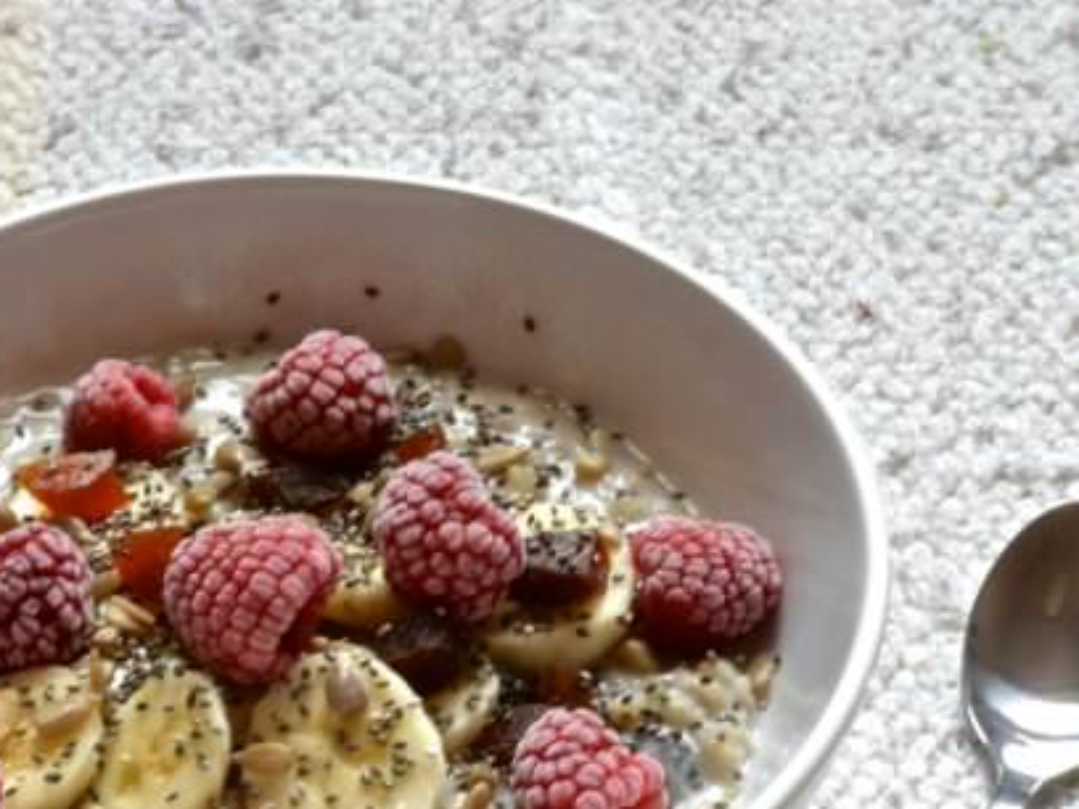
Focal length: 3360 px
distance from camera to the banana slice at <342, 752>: 42.0 centimeters
